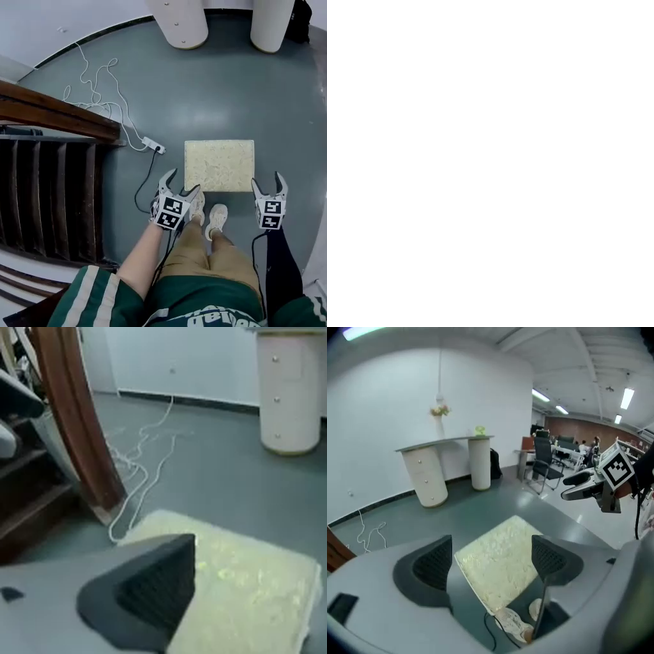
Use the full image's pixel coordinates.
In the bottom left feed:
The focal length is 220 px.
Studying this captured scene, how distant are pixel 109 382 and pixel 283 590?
353.1 centimetres

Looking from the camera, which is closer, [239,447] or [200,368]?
[239,447]

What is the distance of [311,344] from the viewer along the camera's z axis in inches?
28.81

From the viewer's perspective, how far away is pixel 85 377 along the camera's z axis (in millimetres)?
993

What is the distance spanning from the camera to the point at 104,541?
45.71 inches

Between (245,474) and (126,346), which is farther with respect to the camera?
(126,346)

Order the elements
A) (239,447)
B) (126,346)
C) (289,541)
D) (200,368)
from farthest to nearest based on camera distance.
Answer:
(126,346), (200,368), (239,447), (289,541)

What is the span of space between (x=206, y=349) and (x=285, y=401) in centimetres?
109.0

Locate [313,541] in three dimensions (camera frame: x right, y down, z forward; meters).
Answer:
(0.548, 0.239, 0.759)

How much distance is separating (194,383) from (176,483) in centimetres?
121.9

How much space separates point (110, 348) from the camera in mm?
2805

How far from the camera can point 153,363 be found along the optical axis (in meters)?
2.33

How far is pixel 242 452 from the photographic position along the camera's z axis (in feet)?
4.44

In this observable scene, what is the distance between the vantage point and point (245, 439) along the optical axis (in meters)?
1.46

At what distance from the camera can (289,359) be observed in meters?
0.82

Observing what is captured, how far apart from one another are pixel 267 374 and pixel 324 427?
73.0 cm

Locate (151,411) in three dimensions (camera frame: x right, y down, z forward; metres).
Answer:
(-0.155, -0.782, 2.316)
